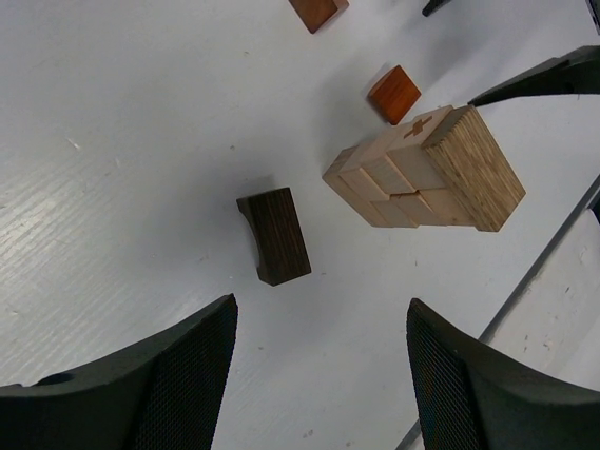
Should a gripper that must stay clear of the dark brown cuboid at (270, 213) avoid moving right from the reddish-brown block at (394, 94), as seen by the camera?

no

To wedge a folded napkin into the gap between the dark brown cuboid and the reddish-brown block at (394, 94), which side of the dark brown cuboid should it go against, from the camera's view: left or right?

right

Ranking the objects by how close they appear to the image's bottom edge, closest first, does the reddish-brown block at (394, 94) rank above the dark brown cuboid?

no

